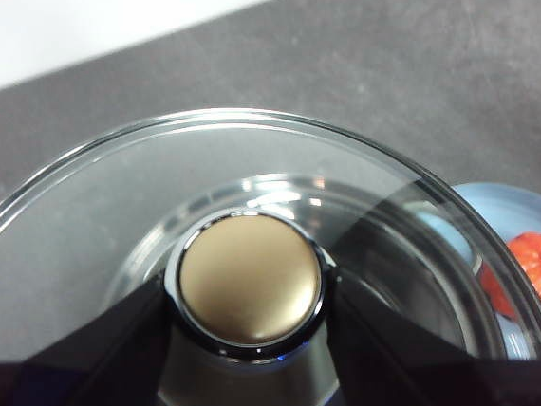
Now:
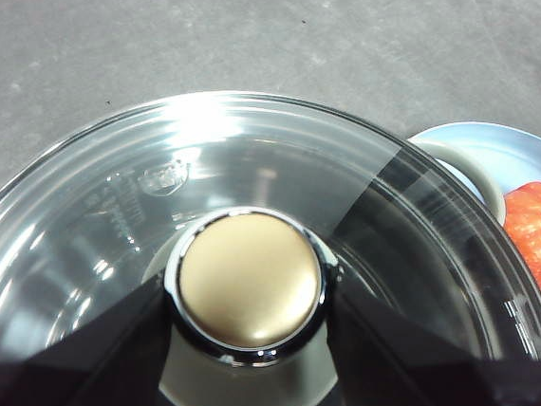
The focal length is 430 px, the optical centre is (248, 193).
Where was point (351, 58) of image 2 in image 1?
[382, 131]
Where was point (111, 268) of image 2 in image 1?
hidden
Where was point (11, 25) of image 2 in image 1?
[118, 111]
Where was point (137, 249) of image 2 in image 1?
hidden
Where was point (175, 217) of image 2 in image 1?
hidden
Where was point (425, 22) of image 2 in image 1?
[445, 100]
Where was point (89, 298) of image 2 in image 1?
hidden
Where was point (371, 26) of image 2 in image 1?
[399, 105]
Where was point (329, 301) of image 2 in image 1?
on the gripper
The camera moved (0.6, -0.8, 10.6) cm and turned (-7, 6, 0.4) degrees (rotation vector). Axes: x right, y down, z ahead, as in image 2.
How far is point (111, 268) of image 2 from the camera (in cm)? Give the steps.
Same point in image 1: hidden, so can't triangulate
Depth by eye ≈ 23.6 cm
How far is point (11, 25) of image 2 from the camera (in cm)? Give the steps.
Same point in image 1: (118, 111)
Lens distortion: small
With the camera's turn undone = (118, 111) rotated by (7, -6, -0.4) degrees = (61, 52)
Shift in x = 61 − 11 = 50 px
Pixels from centre = 61 − 248 = -187 px
Depth = (focal length × move right − pixels from centre × move ahead) / shift = (430 × 0.6 − (-187) × 10.6) / 50 = (258 − (-1982.2)) / 50 = 2240.2 / 50 = 44.8 cm
